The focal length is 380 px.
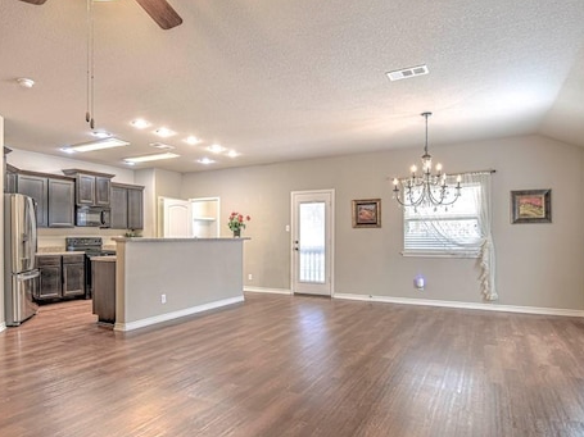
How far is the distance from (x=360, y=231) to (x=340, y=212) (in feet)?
1.72

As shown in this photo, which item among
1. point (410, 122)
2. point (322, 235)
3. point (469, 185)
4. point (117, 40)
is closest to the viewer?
point (117, 40)

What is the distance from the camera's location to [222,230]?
864cm

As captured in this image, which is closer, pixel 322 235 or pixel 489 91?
pixel 489 91

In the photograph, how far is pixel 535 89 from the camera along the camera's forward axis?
4.10 metres

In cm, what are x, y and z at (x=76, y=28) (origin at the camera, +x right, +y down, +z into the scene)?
(-156, -137, 275)

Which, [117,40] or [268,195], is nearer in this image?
[117,40]

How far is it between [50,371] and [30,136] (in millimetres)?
4033

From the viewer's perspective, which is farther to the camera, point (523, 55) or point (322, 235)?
point (322, 235)

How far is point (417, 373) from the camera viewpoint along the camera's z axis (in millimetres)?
3240

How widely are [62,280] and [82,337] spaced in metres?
2.81

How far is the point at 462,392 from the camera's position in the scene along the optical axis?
9.38 feet

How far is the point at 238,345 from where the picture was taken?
13.1 ft

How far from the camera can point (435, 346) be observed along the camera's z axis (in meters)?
4.07

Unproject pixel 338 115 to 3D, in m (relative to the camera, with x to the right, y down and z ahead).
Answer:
(0.56, -1.26, 4.88)

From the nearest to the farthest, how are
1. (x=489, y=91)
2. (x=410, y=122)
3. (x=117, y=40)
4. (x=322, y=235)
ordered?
(x=117, y=40), (x=489, y=91), (x=410, y=122), (x=322, y=235)

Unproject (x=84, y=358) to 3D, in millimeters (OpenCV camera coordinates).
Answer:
(-1985, 1336, 3466)

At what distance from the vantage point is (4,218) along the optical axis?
4538 millimetres

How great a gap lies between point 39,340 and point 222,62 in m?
3.56

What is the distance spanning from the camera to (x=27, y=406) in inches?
95.5

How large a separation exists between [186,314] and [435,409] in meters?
3.82

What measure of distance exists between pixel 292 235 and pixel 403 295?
8.00 ft

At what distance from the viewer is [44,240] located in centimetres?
682
